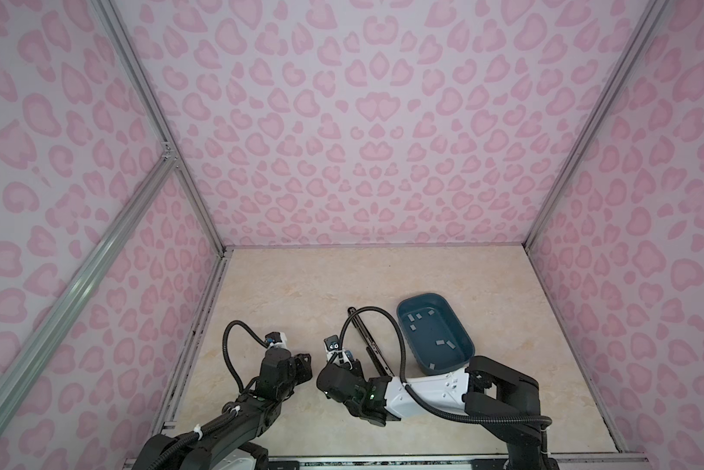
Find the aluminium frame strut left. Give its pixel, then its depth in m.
(63, 318), 0.576 m
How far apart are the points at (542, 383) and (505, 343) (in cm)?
13.9
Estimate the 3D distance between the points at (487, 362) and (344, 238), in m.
0.825
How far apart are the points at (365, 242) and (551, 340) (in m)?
0.705
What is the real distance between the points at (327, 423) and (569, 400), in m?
0.646
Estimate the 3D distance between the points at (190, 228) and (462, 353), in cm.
95.7
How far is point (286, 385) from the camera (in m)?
0.748
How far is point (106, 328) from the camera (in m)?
0.738
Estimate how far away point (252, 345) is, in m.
0.780
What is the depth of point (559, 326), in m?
1.046
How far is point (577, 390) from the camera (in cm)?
88.1
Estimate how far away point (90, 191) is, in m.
0.689
